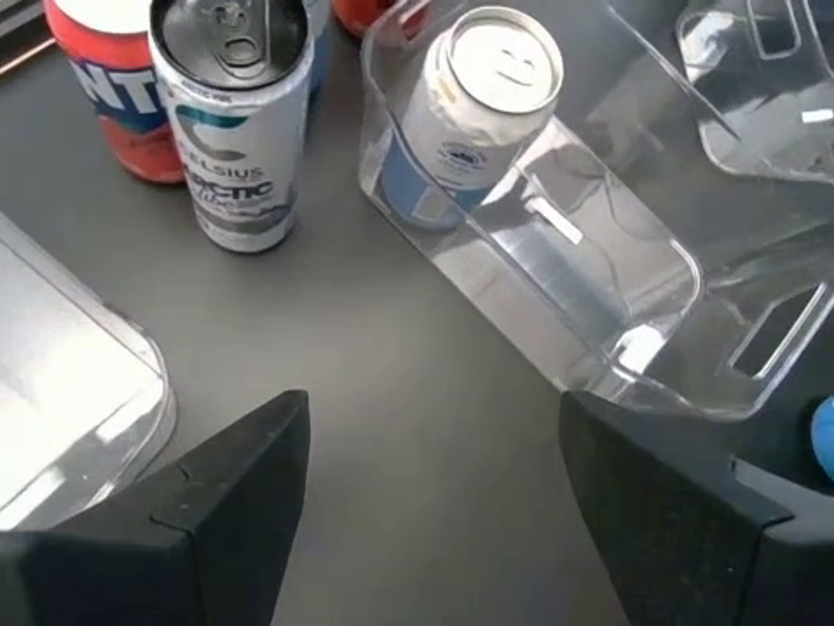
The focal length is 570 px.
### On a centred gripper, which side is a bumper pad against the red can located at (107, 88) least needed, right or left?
Right

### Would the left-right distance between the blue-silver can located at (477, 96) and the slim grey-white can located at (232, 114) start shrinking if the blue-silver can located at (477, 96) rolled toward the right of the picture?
No

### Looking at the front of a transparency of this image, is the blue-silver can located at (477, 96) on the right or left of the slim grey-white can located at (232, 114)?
Right

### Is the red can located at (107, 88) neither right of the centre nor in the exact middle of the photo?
Yes

